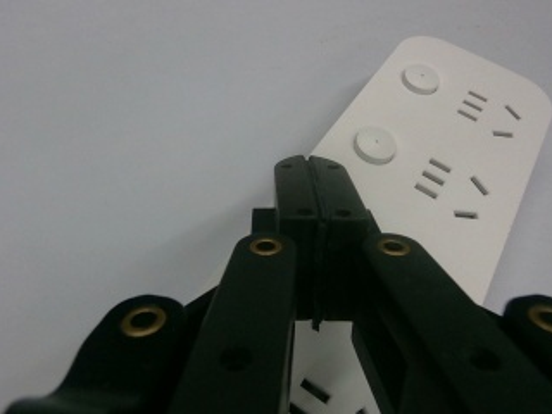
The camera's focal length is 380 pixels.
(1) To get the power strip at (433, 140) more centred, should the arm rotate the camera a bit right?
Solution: Yes.
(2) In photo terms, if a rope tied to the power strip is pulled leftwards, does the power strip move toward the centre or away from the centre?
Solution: Toward the centre.
